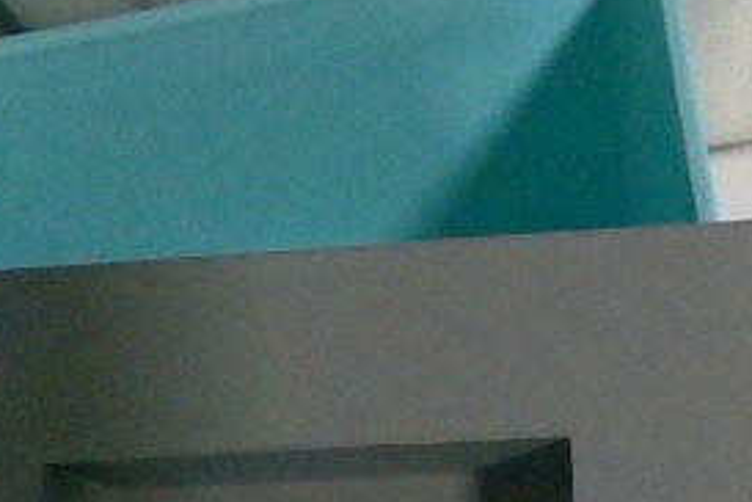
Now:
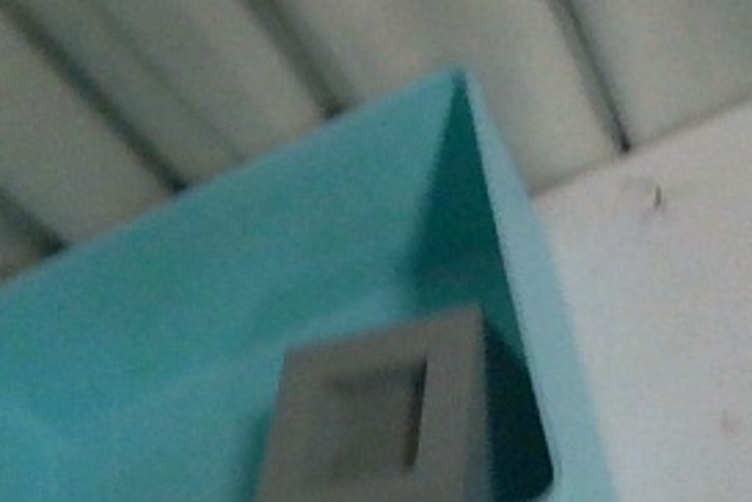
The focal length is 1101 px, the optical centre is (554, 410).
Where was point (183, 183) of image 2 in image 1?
[24, 21]
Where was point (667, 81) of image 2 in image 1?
out of view
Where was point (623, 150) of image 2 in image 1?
out of view
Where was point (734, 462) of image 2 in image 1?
out of view
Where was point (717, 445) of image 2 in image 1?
out of view
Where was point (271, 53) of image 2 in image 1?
out of view
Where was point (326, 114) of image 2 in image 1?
out of view
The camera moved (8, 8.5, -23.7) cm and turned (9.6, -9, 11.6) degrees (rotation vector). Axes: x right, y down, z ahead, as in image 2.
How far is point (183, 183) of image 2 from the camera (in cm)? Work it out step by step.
Match in image 1: (24, 21)
Lens distortion: small
Without the rotation = (24, 21) rotated by (-9.6, 9, -11.6) degrees = (195, 320)
Shift in y = 320 - 183 = 137 px
Pixels from centre = 320 - 410 = -90 px
Depth = (focal length * move down - pixels from centre * move ahead) / shift = (1101 * 8.5 - (-90) * (-23.7)) / 137 = (9358.5 - 2133) / 137 = 7225.5 / 137 = 52.7 cm
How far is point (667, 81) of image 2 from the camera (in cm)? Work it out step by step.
Match in image 1: out of view, so can't triangulate
Depth by eye ~ 52.7 cm
